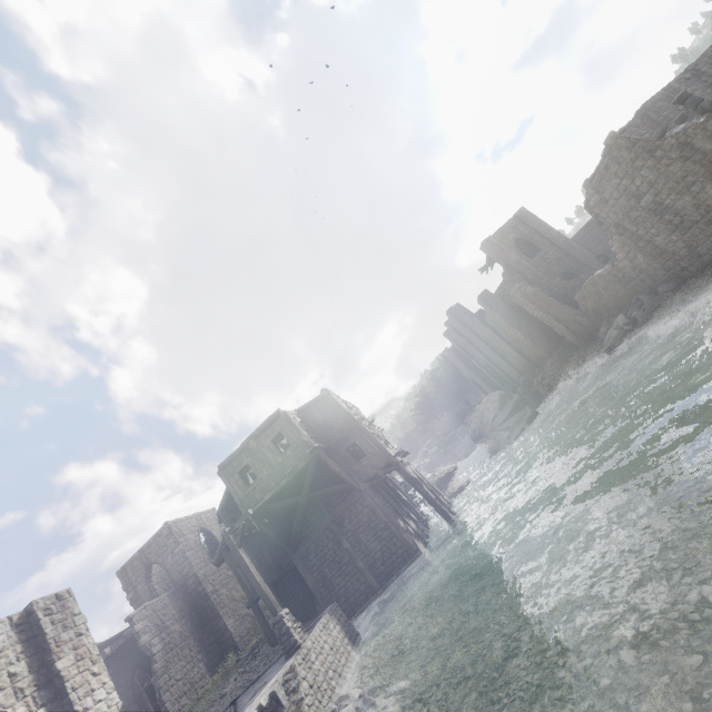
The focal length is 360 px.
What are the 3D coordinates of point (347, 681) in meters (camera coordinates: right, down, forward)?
(-0.26, 10.08, 11.03)

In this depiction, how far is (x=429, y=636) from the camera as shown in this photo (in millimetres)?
9820

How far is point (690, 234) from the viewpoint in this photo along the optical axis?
16734 millimetres

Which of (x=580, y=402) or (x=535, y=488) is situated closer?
(x=535, y=488)

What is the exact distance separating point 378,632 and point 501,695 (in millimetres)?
8586

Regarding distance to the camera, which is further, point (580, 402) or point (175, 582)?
point (175, 582)

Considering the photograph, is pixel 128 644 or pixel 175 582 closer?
pixel 128 644

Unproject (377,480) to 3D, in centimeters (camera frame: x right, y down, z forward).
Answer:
(136, 776, 2228)

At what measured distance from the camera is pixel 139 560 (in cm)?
2833

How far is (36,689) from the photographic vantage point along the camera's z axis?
1016 cm

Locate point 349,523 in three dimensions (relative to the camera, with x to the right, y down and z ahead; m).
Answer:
(-0.32, 8.72, 18.53)

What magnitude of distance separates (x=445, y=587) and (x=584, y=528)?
18.6ft

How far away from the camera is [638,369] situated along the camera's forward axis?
1608 centimetres

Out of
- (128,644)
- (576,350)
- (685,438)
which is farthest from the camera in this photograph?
(576,350)

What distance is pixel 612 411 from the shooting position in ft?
47.9

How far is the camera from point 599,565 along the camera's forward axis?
7016 millimetres

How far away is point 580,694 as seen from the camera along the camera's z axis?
4.88 metres

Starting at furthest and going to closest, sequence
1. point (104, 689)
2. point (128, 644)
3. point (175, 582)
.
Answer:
point (175, 582), point (128, 644), point (104, 689)

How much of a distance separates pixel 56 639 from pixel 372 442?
1398cm

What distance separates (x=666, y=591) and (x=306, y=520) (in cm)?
1651

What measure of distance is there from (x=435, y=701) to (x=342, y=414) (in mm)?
14088

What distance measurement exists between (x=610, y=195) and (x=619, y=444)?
46.7ft

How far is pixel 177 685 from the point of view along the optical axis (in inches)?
844
